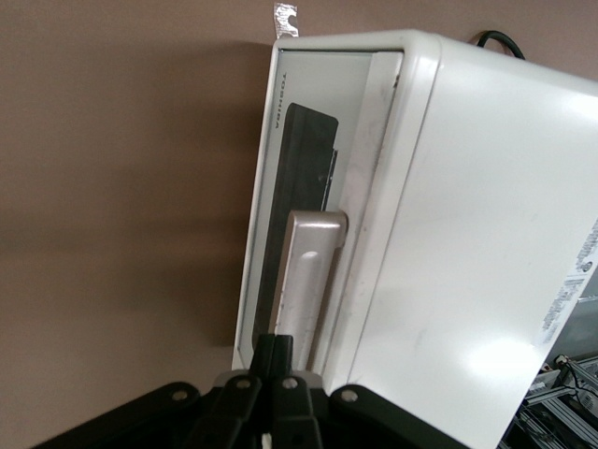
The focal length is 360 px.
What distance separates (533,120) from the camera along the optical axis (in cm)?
16.8

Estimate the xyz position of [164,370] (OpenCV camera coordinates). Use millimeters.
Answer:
(-155, 163, 401)

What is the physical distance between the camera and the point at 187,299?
37.4 centimetres

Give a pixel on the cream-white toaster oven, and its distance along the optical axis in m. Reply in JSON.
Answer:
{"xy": [457, 234], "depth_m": 0.181}

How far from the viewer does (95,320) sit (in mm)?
344

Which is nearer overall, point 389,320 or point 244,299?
point 389,320

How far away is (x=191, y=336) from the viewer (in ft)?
1.296

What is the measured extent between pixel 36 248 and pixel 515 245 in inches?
14.01

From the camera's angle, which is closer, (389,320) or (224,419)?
(224,419)

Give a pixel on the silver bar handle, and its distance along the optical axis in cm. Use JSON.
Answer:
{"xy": [306, 272], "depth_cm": 17.6}

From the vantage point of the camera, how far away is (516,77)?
0.506 feet

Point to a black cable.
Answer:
(509,42)

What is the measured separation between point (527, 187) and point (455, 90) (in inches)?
3.05

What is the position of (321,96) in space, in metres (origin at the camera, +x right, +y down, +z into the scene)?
(0.011, -0.074, 0.206)

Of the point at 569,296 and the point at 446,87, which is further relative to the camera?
the point at 569,296

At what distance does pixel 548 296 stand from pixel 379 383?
134mm

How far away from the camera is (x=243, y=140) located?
1.084 feet

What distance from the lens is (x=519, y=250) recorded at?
0.206m

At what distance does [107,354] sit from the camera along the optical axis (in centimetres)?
36.5
